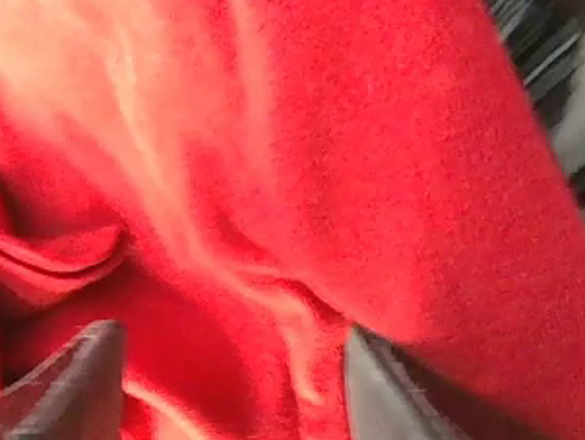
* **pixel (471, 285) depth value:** 5 in
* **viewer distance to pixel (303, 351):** 6 in
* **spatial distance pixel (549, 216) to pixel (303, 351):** 2 in
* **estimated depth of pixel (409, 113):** 5 in
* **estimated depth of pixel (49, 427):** 4 in
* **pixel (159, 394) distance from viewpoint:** 6 in
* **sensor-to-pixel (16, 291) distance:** 7 in
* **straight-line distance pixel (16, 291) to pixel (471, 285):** 4 in
